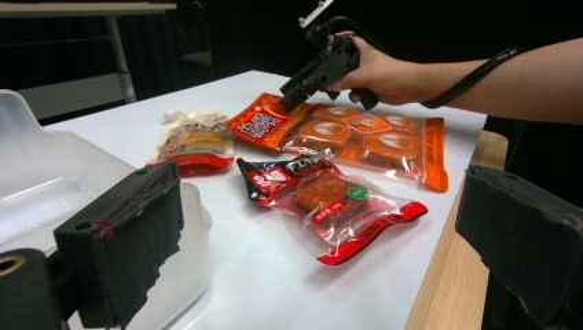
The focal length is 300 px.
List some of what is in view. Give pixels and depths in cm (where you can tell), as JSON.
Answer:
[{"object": "red packet", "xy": [330, 200], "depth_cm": 23.9}, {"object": "clear plastic container", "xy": [41, 179]}, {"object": "large orange multi-pack", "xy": [371, 140], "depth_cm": 34.5}, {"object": "tan pouch", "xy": [191, 145], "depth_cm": 32.8}]

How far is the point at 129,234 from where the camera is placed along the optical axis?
6.7 cm

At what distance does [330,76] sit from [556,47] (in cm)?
24.8

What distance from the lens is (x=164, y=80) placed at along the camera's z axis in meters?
2.35

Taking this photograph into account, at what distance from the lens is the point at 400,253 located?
22.3 centimetres

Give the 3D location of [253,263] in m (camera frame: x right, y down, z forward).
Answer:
(-0.027, 0.069, 0.212)

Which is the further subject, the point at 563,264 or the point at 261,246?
the point at 261,246

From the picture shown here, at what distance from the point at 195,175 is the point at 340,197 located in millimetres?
157

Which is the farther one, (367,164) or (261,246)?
(367,164)

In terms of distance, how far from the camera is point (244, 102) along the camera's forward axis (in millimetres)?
521

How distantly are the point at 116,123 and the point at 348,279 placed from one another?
39.5 cm

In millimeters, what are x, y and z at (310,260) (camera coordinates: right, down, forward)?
(13, 69, 216)

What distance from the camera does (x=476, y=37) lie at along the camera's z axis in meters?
0.91

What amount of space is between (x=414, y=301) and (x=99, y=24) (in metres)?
2.14

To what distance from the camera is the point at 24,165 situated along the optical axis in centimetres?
26.3

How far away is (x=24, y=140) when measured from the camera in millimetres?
258

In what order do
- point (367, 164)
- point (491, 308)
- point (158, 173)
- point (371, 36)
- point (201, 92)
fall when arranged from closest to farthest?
point (158, 173) → point (491, 308) → point (367, 164) → point (371, 36) → point (201, 92)

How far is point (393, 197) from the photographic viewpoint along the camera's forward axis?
10.54 inches
